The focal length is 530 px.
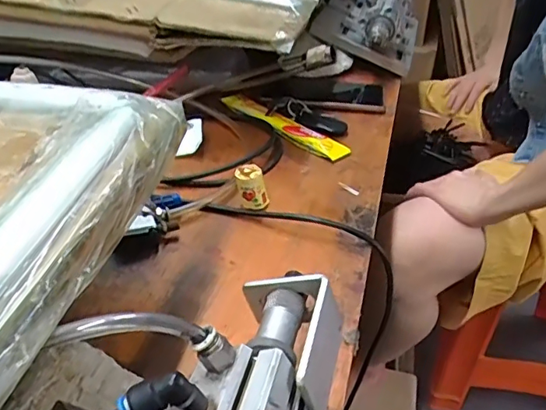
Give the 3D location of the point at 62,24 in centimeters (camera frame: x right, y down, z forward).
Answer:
(-25.1, -21.5, 63.5)

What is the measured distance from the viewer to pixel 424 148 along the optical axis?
40.02 inches

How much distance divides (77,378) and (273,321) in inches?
4.53

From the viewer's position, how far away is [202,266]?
0.448 meters

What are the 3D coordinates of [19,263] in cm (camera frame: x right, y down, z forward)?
(-10.8, 2.5, 22.8)

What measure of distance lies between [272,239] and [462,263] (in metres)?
0.317

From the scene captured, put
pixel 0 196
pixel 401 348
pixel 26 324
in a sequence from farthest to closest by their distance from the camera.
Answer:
pixel 401 348 → pixel 0 196 → pixel 26 324

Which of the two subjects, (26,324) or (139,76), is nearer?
(26,324)

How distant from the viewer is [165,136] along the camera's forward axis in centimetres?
35.3

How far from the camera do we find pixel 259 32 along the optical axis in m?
0.579

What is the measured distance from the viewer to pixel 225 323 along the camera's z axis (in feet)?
1.307

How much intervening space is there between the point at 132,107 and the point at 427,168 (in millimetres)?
727

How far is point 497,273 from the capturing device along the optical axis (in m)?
0.696

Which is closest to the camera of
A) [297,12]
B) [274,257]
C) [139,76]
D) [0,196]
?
[0,196]

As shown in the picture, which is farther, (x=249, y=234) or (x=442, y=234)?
(x=442, y=234)

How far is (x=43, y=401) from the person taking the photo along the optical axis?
0.933 ft

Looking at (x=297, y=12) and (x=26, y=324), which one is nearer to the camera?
(x=26, y=324)

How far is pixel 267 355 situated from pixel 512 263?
21.04 inches

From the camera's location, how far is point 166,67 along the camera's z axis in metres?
0.678

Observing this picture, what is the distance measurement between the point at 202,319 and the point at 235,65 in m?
0.410

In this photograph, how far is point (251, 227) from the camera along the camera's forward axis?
0.492m

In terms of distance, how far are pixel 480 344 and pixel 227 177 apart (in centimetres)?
75.8

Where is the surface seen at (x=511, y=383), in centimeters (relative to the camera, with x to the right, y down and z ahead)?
(49.4, 36.9, 110.6)
